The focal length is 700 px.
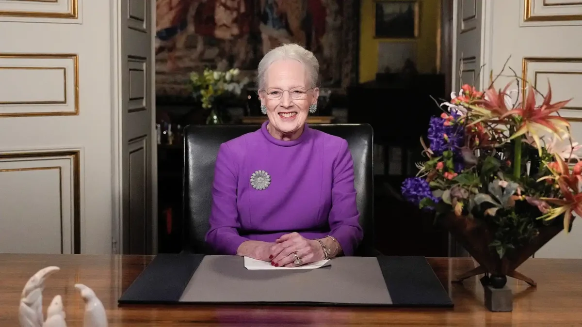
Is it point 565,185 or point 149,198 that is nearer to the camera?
point 565,185

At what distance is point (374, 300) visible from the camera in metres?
1.32

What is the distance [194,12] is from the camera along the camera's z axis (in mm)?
5777

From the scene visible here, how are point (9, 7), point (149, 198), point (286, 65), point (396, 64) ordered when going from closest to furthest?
point (286, 65), point (9, 7), point (149, 198), point (396, 64)

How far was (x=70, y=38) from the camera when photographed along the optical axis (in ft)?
9.55

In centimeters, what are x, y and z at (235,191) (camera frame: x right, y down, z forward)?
(-17, 8, 208)

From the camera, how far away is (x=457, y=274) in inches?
60.7

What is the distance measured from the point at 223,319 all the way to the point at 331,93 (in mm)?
4902

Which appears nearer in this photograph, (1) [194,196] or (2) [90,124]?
(1) [194,196]

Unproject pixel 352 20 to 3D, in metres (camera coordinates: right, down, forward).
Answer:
(0.54, -1.26, 6.12)

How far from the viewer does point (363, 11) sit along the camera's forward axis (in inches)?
242

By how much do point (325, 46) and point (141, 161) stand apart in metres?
2.97

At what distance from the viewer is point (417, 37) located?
618 centimetres

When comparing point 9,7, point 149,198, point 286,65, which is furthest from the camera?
point 149,198

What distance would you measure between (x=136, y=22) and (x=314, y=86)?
57.1 inches

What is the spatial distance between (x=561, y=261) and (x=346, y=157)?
0.71 m

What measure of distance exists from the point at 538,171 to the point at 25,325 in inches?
36.1

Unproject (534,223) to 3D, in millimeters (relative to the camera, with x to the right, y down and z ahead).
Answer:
(437, 108, 1251)

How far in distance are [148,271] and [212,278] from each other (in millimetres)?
161

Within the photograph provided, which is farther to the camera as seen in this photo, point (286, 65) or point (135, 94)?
point (135, 94)

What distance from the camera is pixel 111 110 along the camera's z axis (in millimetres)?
2994

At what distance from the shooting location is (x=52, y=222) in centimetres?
299

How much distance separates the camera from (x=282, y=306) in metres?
1.29
